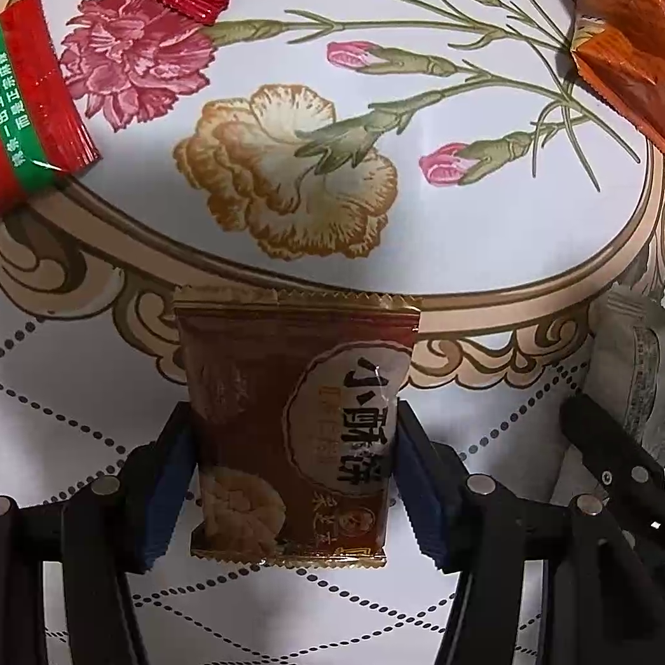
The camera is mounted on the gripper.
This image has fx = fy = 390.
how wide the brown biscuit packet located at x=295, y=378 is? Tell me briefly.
It measures about 5.7 centimetres.
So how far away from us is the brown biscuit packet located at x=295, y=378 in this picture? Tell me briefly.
About 10.1 centimetres from the camera.
